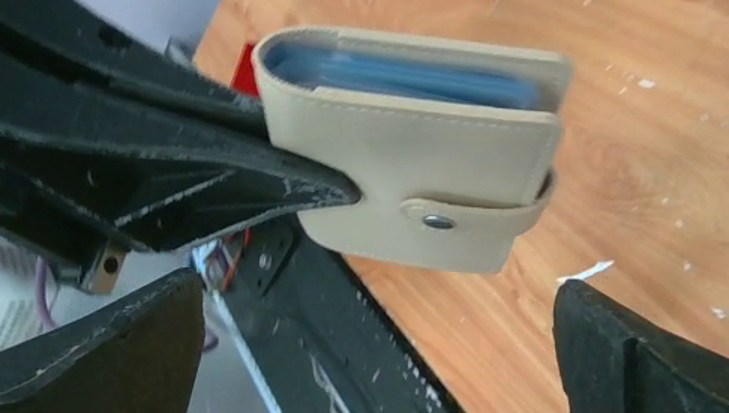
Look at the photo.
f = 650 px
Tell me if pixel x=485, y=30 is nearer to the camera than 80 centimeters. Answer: yes
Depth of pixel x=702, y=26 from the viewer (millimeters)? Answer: approximately 319 millimeters
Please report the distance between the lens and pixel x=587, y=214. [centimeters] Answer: approximately 34.7 centimeters
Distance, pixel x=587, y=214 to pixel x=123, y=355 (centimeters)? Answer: approximately 28.9 centimeters
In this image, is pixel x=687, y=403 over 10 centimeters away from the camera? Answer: no
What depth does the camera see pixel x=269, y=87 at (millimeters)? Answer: approximately 153 millimeters
